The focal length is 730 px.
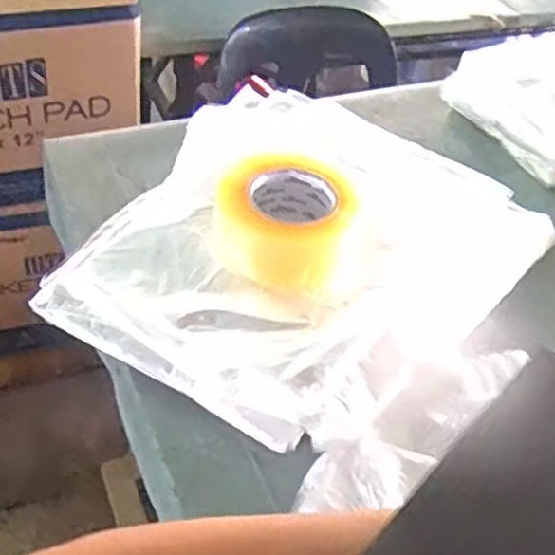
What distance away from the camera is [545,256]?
0.789m

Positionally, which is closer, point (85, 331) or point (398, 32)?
point (85, 331)

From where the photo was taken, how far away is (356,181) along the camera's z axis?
75.3 centimetres

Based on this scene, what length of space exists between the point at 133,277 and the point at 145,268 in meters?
0.014

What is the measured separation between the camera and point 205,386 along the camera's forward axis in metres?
0.582

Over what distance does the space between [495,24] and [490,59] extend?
0.820 meters

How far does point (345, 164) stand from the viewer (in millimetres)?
772

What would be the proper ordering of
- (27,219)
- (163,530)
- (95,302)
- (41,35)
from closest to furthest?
(163,530)
(95,302)
(41,35)
(27,219)

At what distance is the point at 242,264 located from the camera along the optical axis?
64.6 cm

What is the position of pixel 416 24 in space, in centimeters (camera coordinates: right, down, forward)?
(29.8, -54.6, 157.4)

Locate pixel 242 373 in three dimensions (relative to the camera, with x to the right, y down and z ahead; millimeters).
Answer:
(-28, 75, 570)

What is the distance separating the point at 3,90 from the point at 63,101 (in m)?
0.104

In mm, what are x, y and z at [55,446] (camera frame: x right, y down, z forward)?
(-535, 406, 1736)

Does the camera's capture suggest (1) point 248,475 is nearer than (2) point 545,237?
Yes

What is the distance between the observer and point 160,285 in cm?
62.7

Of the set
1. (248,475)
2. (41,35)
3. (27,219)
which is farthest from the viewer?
(27,219)

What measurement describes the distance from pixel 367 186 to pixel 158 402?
315 millimetres

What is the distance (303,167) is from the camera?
662mm

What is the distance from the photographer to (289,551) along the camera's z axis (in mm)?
367

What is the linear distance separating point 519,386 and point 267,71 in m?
1.226

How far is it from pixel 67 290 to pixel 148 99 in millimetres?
1298

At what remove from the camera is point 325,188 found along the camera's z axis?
0.679 meters

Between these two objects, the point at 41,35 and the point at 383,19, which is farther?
the point at 383,19
